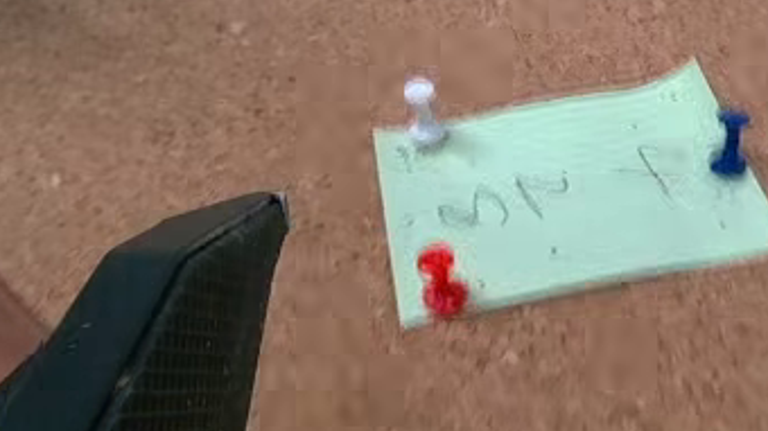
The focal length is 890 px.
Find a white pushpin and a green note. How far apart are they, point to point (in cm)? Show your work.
White pushpin: pixel (425, 132), depth ≈ 18.9 cm
Green note: pixel (561, 195), depth ≈ 17.8 cm
Difference in the image plane ≈ 3.1 cm
Depth difference = 18.9 - 17.8 = 1.1 cm
Straight-line distance = √(difference in the image plane² + depth difference²) = √(3.1² + 1.1²) = 3.3 cm
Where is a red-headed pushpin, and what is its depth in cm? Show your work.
Position in the image: (446, 294)
Edges: (425, 248), (455, 316)
Span in the image = √((455 - 425)² + (316 - 248)²) = 74 px
Physical span ≈ 1.3 cm
Distance from the camera = focal length × physical span / span in the image = 890 × 1.3 / 74 = 15.6 cm
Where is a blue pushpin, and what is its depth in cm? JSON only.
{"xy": [730, 165], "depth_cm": 18.0}
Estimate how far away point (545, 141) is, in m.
0.190
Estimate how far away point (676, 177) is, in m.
0.180
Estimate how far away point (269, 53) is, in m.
0.215
